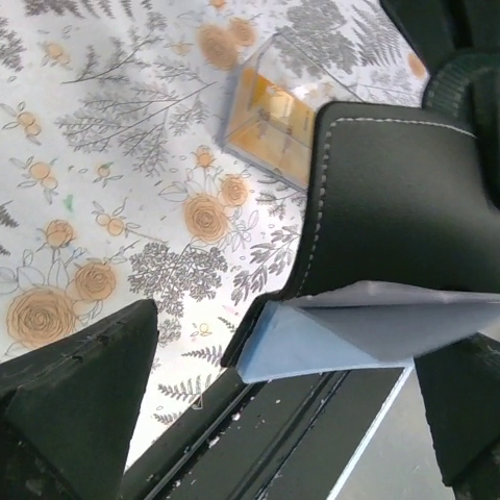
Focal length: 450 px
is the robot's hand on the left or right of the black card holder @ (408, 226) in this shot? left
Camera-relative depth: does the box @ (279, 98) move closer or farther to get to the black card holder @ (408, 226)? closer
From the viewpoint of the camera, is the box @ (279, 98) to the right or left of the black card holder @ (408, 226)? left
Hey, in this wrist-cam shot, is the black card holder @ (408, 226) down or up from the box @ (279, 98)? down
